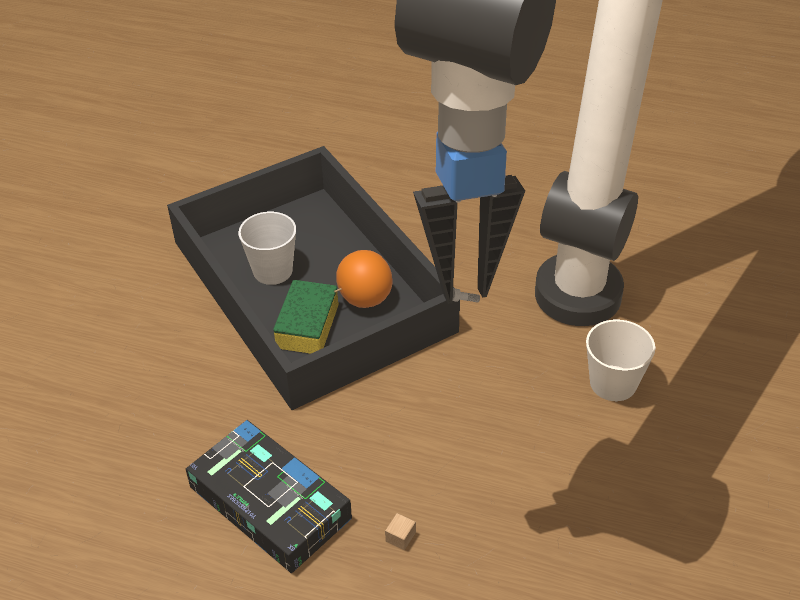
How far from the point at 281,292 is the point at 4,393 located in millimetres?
397

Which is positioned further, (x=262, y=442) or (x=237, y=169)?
(x=237, y=169)

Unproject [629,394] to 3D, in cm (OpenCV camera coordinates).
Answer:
(29.7, 12.2, 142.9)

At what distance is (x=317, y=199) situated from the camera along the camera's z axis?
1.72 metres

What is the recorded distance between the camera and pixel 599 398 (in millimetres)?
1439

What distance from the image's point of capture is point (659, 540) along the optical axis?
1.29 meters

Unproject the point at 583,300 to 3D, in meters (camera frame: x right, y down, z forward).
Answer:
(0.252, 0.001, 1.515)

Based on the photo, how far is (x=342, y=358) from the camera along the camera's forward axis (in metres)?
1.42

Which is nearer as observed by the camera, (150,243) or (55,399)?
(55,399)

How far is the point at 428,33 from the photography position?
872 mm

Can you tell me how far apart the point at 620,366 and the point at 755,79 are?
2.434 feet

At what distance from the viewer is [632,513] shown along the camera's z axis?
131.5 centimetres

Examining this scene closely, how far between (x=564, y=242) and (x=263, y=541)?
21.51 inches

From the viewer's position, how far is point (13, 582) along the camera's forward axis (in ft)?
4.15

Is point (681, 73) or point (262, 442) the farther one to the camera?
point (681, 73)

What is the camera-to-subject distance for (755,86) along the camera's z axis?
1.92 meters

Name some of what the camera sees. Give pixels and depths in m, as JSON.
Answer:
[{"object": "cup", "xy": [618, 352], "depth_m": 1.459}, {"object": "block", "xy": [400, 531], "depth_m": 1.275}]

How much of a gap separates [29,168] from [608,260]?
94.6 centimetres
